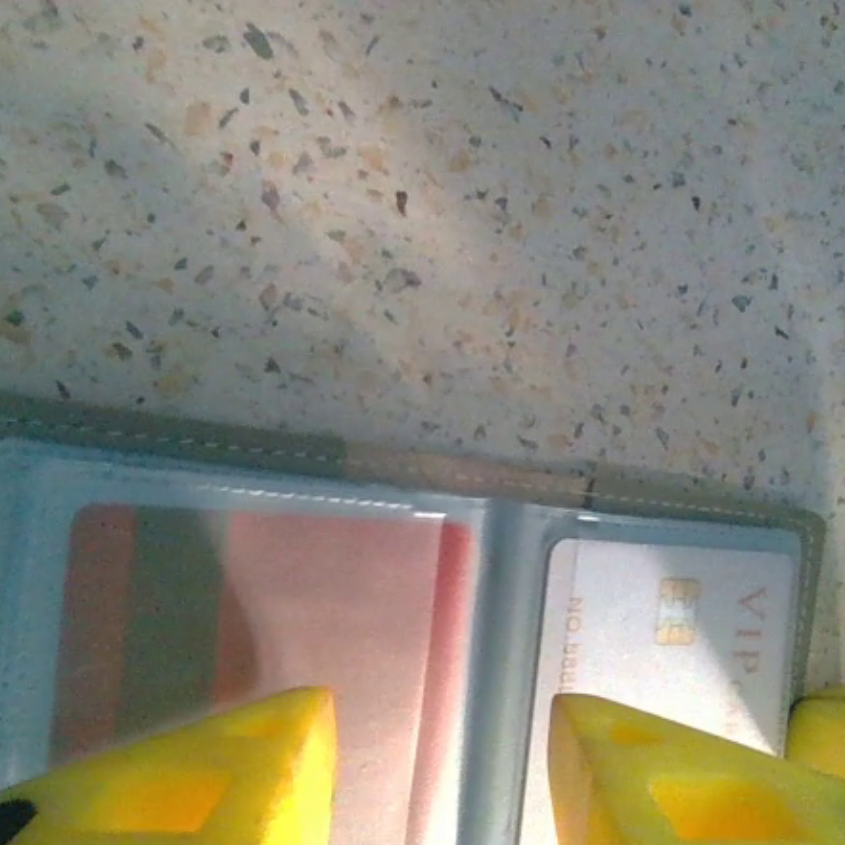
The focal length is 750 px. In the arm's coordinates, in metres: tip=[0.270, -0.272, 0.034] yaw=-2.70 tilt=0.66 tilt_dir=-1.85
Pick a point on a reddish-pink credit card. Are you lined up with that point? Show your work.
Reddish-pink credit card: pixel (299, 596)
Going straight down, the gripper lands at: (387, 693)
Error right in the image ≈ -0.013 m
Error up in the image ≈ 0.015 m
Image right, in the arm's axes = (cos(yaw), sin(yaw)) = (cos(-2.70), sin(-2.70)) = (-0.904, -0.427)
Image up, in the arm's axes = (-sin(yaw), cos(yaw)) = (0.427, -0.904)
Move = error right * image right + error up * image up = -0.013 * (-0.904, -0.427) + 0.015 * (0.427, -0.904) = (0.018, -0.008) m
Target = tip + move = (0.270, -0.272) + (0.018, -0.008) = (0.288, -0.280) m
Distance to move = sqrt(0.018^2 + (-0.008)^2) = 0.01970 m
Lined up (within 0.02 m)? 0.01970 < 0.02, so yes
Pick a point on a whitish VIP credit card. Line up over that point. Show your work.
Whitish VIP credit card: pixel (681, 614)
Going straight down, the gripper lands at: (387, 693)
Error right in the image ≈ 0.055 m
Error up in the image ≈ 0.007 m
Image right, in the arm's axes = (cos(yaw), sin(yaw)) = (cos(-2.70), sin(-2.70)) = (-0.904, -0.427)
Image up, in the arm's axes = (-sin(yaw), cos(yaw)) = (0.427, -0.904)
Move = error right * image right + error up * image up = 0.055 * (-0.904, -0.427) + 0.007 * (0.427, -0.904) = (-0.047, -0.030) m
Target = tip + move = (0.270, -0.272) + (-0.047, -0.030) = (0.223, -0.302) m
Distance to move = sqrt((-0.047)^2 + (-0.030)^2) = 0.056 m
Lined up to begin with (within 0.02 m)? 0.056 >= 0.02, so no
